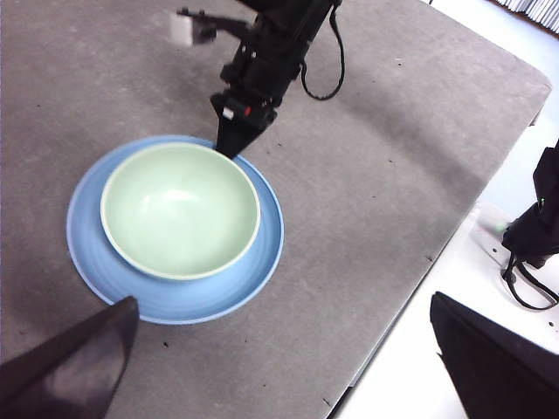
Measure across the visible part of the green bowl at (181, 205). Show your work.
True size ≈ 15.3 cm
Opposite edges: (100, 211), (259, 211)
Size in pixels = 259 − 100 = 159 px
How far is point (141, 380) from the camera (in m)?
0.348
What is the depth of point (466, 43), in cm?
84.7
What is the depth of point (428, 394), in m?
0.396
